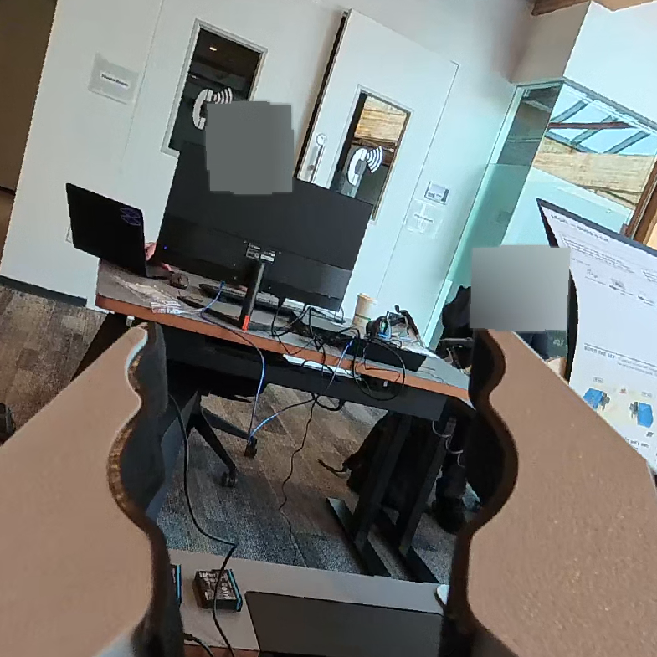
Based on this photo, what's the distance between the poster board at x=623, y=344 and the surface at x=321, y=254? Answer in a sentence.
My estimate is 4.0 feet.

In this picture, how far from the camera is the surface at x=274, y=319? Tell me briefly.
About 6.7 feet from the camera.

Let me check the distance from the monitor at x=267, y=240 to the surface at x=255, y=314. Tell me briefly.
Roughly 0.9 feet in a straight line.

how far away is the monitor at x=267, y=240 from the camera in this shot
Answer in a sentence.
The camera is 6.1 feet from the monitor at x=267, y=240.

